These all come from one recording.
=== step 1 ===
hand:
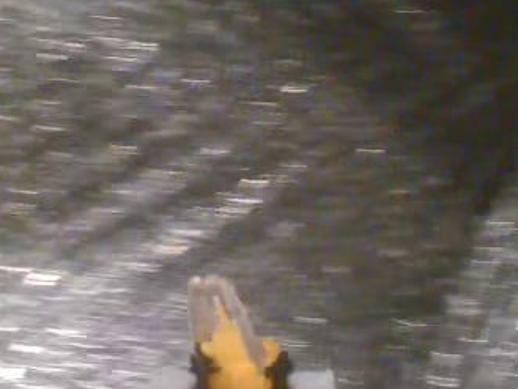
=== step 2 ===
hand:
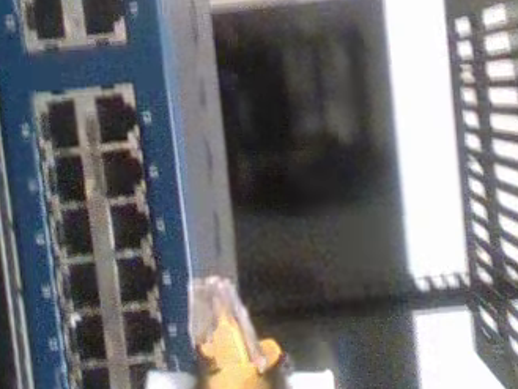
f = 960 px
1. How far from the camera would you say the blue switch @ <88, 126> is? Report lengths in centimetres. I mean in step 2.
approximately 24.4 centimetres
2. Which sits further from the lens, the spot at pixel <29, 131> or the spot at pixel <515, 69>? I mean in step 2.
the spot at pixel <515, 69>
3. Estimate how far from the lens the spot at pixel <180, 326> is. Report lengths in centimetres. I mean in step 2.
approximately 25.1 centimetres
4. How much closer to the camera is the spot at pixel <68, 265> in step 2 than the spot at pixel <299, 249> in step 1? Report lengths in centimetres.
6.7 centimetres
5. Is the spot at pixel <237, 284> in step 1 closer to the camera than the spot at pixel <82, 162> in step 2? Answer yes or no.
no
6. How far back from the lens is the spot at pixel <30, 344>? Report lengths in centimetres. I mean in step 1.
approximately 29.0 centimetres
